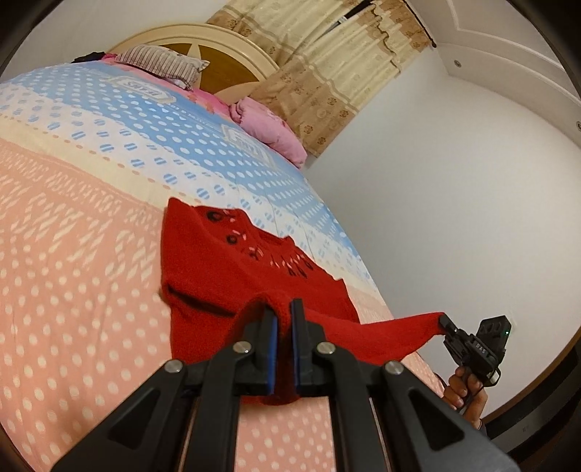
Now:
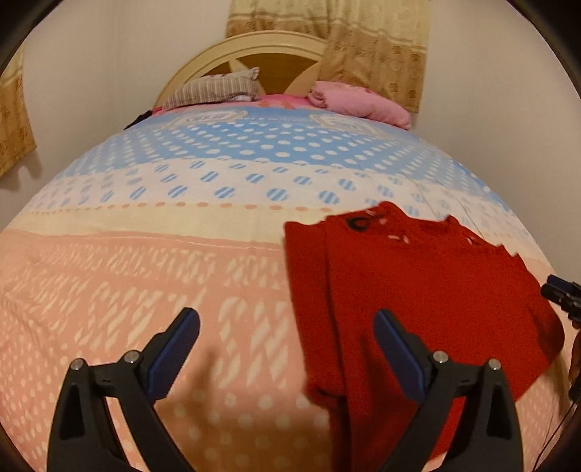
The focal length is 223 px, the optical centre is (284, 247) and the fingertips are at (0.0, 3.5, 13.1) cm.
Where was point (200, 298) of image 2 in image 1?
[107, 224]
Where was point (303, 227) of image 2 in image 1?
[181, 204]
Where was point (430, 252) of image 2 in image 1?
[259, 251]
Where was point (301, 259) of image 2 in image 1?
[173, 221]
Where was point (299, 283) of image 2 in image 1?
[168, 234]
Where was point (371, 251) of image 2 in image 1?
[216, 234]
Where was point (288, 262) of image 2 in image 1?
[165, 220]
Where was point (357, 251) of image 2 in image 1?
[207, 229]
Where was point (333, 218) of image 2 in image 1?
[200, 207]
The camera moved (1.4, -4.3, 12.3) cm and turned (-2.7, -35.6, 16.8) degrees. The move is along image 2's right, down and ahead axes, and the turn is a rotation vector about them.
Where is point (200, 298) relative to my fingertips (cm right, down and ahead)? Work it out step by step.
Match in image 1: (107, 224)
Lens distortion: too large to triangulate
Estimated depth ≈ 18.3 cm
Right of the camera ≈ -7.4 cm
Down from the camera ≈ 4.5 cm
From the fingertips = (right, down, depth) - fingertips = (-7.4, 4.5, 18.3) - (0.0, 3.5, 13.1) = (-7.4, 1.0, 5.2) cm
Between the fingers? no
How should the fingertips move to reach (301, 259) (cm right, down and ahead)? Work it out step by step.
Match in image 1: (173, 221)
Lens distortion: small
Corrected for the turn = (173, 221) rotated by (2.7, 35.6, -16.8) degrees = (314, 224)
Disparity in y = 224 - 259 = -35 px
Pixels from centre = 224 - 247 = -23 px
Depth = (focal length × move down - pixels from centre × move ahead) / disparity = (223 × (-4.3) - (-23) × 12.3) / (-35) = (-958.9 - (-282.9)) / (-35) = -676 / (-35) = 19.3 cm
Right of the camera = (x - centre x) × depth / focal length = (301 - 284) × 19.3 / 223 = 1.5 cm
Down from the camera = (y - centre y) × depth / focal length = (259 - 247) × 19.3 / 223 = 1.0 cm
From the fingertips = (right, down, depth) - fingertips = (1.5, 1.0, 19.3) - (0.0, 3.5, 13.1) = (1.5, -2.5, 6.2) cm
Between the fingers? no
